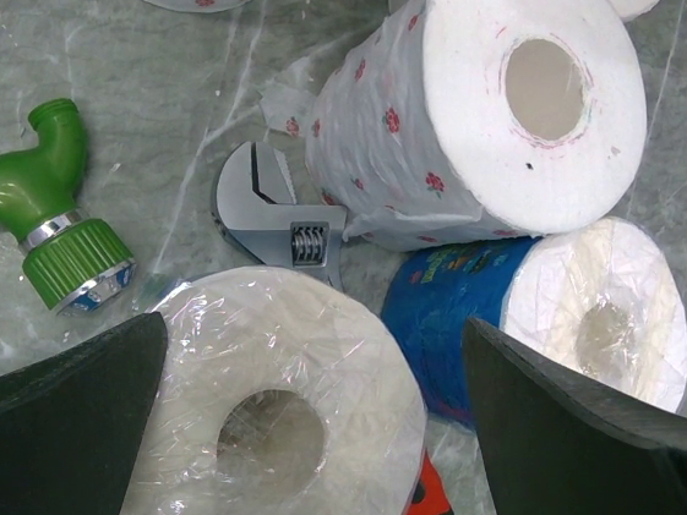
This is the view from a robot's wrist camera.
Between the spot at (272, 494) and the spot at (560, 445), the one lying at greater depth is the spot at (272, 494).
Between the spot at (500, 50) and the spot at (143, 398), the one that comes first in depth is the spot at (143, 398).
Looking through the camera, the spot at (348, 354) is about 174 millimetres away.
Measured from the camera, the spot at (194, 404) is 152 millimetres away.
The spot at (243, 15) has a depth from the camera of 273 millimetres.
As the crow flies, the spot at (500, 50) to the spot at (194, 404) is 160 millimetres.
